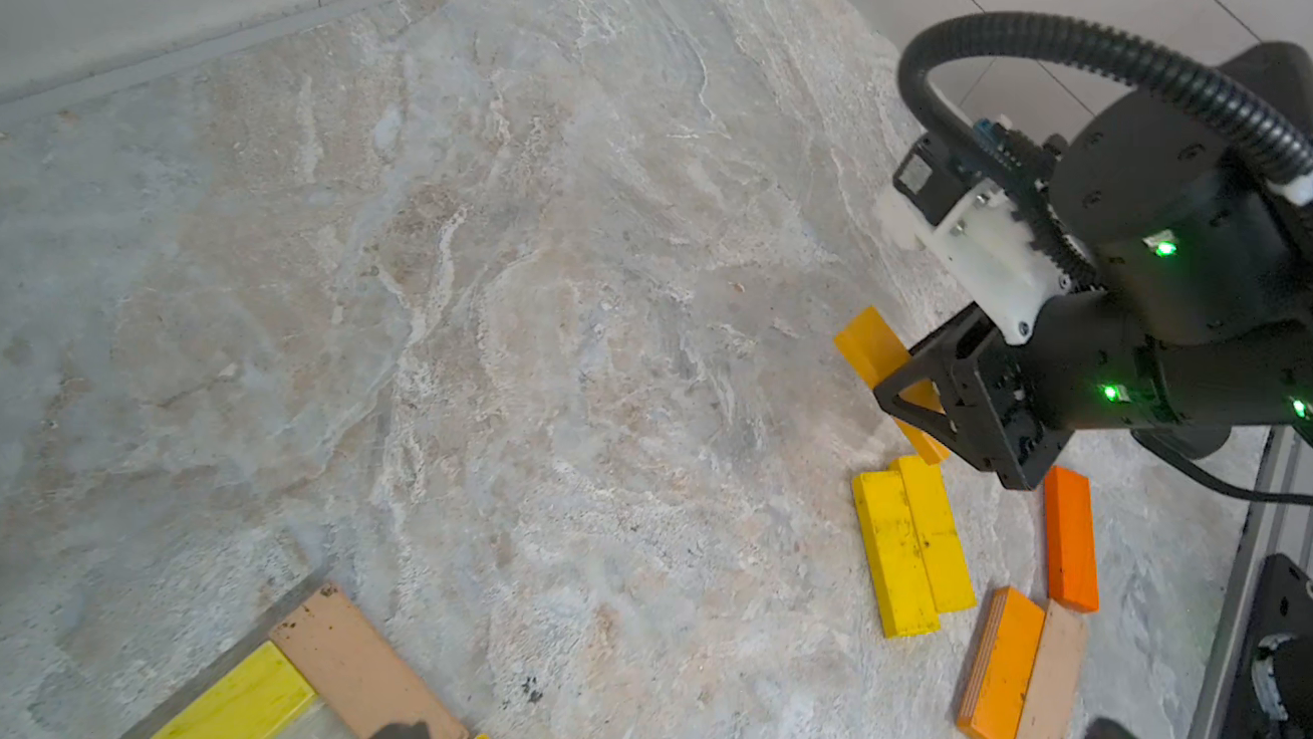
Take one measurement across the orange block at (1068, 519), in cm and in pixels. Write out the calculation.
Actual size ≈ 8.9 cm
Edges: (1066, 469), (1074, 609)
Apparent size = sqrt((1074 - 1066)^2 + (609 - 469)^2) = 140 px
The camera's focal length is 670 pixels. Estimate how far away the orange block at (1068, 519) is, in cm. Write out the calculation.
Depth = focal length * actual size / apparent size = 670 * 8.9 / 140 = 42.6 cm
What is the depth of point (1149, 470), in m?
0.527
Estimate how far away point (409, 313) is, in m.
0.365
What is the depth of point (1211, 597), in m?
0.492
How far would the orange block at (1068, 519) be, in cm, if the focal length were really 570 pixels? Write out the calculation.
Depth = focal length * actual size / apparent size = 570 * 8.9 / 140 = 36.2 cm
